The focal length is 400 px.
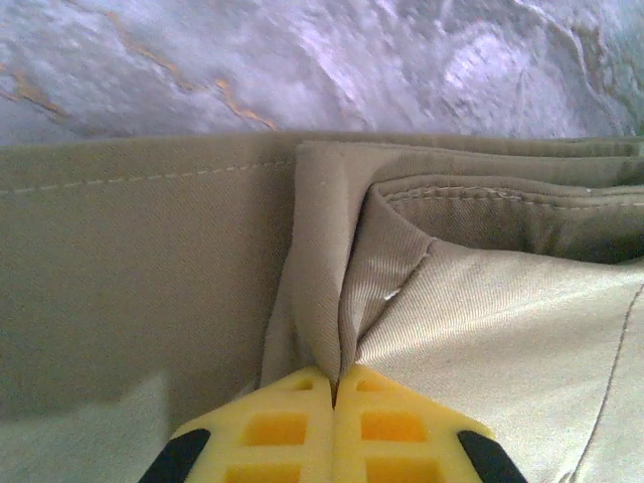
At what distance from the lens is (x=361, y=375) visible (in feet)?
0.279

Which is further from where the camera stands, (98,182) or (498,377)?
(498,377)

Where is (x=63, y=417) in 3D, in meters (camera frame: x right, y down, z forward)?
(-0.052, 0.035, 0.077)

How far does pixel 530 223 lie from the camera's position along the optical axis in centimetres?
11.2

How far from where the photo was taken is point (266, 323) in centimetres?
9.1

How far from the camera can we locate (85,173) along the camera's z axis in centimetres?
7.3

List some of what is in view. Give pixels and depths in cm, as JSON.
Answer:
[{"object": "olive-khaki skirt", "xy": [120, 282], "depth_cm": 7.7}]

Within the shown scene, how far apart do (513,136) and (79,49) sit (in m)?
0.116

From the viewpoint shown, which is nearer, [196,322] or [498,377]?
[196,322]

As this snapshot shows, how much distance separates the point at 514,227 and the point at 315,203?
6.3cm

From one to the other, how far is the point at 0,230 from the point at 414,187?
0.279ft

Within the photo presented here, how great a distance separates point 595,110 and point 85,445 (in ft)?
0.586

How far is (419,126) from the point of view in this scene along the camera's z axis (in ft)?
0.350

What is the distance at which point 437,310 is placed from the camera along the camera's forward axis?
9.5 centimetres

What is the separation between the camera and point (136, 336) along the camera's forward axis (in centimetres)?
8.0

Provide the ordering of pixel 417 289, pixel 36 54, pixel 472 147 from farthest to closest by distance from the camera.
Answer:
pixel 472 147
pixel 417 289
pixel 36 54

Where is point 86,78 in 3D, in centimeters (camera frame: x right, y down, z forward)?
(-4.4, -3.0, 7.2)

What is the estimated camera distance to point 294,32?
0.283 ft
